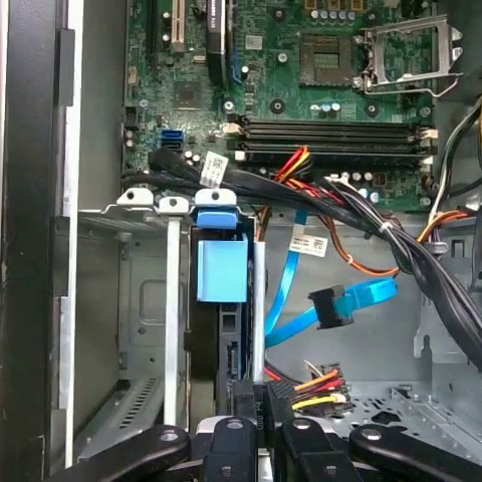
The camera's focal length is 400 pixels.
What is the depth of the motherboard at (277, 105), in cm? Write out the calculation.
True span ≈ 24.3 cm
Edges: (125, 105), (432, 105)
Apparent span = 432 - 125 = 307 px
Distance = focal length × true span / apparent span = 400 × 24.3 / 307 = 31.7 cm
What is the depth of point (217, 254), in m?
0.169
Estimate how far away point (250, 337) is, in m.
0.180
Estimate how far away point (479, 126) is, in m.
0.300
